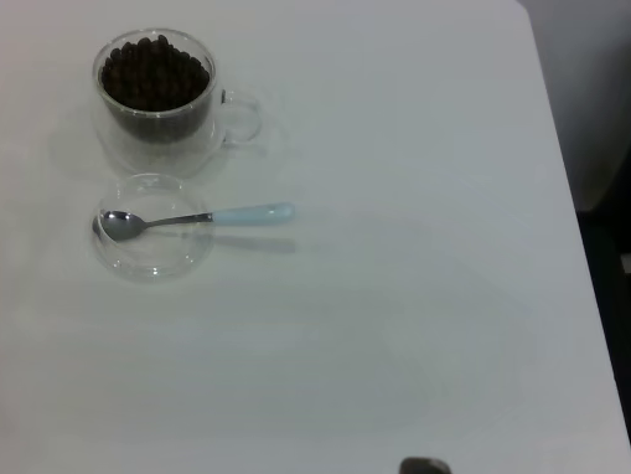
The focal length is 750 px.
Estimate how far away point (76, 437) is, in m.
0.475
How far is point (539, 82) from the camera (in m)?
0.661
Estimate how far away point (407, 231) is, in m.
0.571
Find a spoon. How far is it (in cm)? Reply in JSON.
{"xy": [123, 226], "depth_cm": 55.4}
